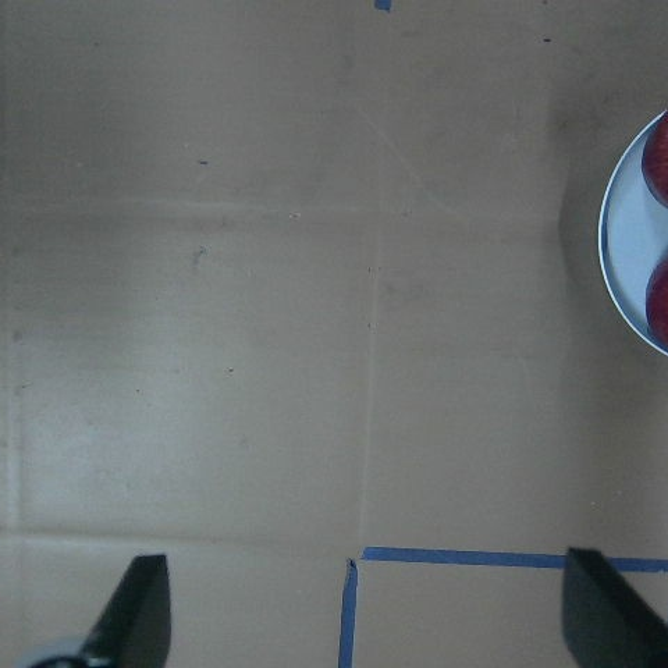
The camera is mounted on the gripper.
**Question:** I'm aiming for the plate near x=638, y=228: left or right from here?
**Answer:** right

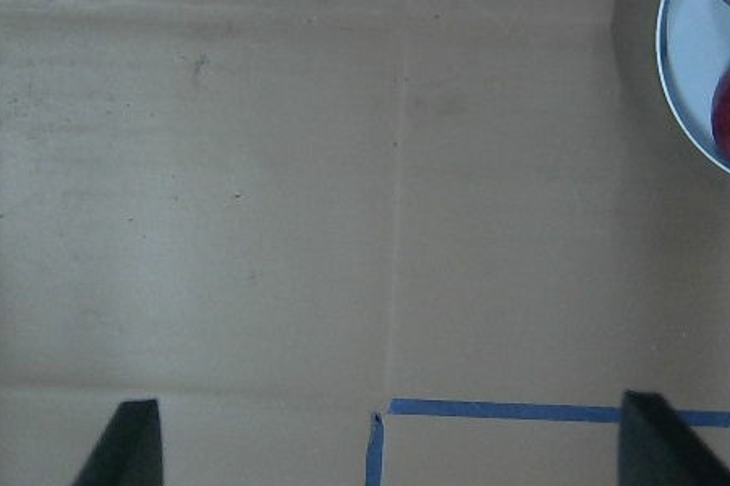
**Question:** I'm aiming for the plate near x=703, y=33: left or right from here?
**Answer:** right

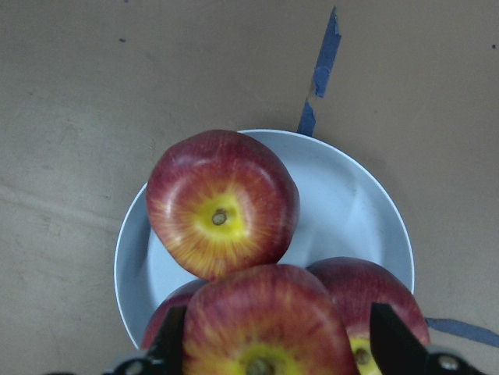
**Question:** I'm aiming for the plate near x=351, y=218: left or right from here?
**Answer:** right

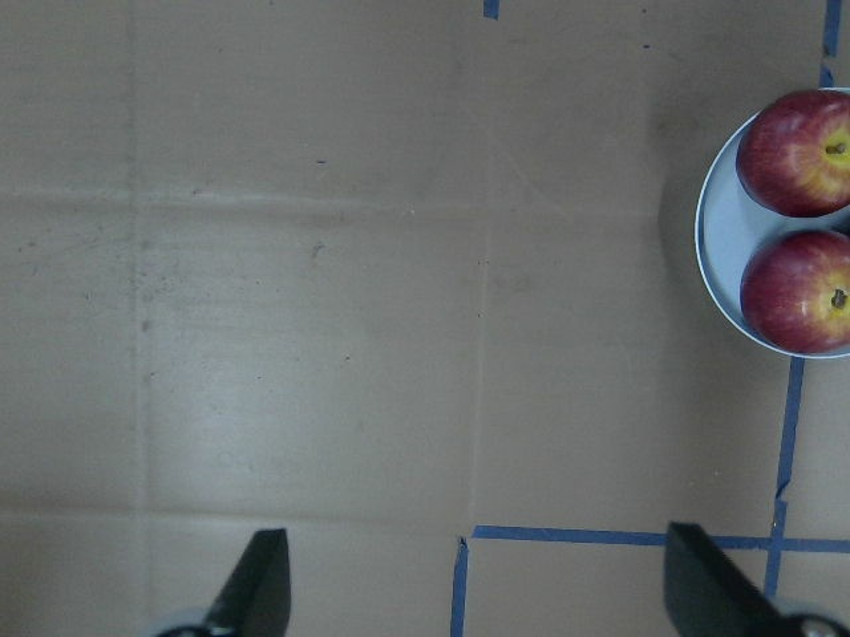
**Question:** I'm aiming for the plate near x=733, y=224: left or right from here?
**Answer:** right

